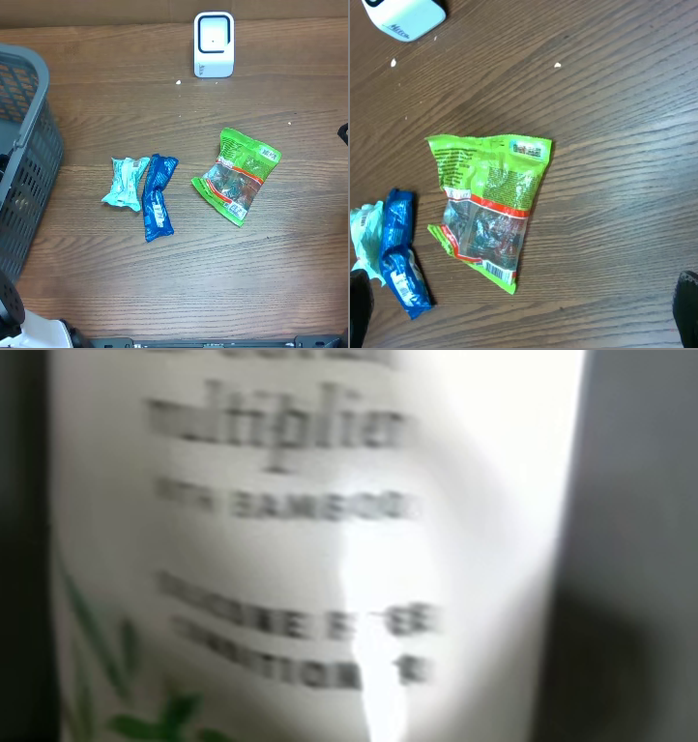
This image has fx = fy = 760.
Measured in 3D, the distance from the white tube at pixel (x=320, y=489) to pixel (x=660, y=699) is 0.111 meters.
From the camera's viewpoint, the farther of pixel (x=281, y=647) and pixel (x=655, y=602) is pixel (x=655, y=602).
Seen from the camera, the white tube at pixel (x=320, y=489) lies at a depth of 0.072 meters.
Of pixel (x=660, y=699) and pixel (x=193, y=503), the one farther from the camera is pixel (x=660, y=699).
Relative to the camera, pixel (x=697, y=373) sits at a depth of 0.135 meters.
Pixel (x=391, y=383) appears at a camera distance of 0.072 meters.
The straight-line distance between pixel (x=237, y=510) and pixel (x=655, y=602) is 0.103 meters.
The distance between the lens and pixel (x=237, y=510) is 0.073 meters.
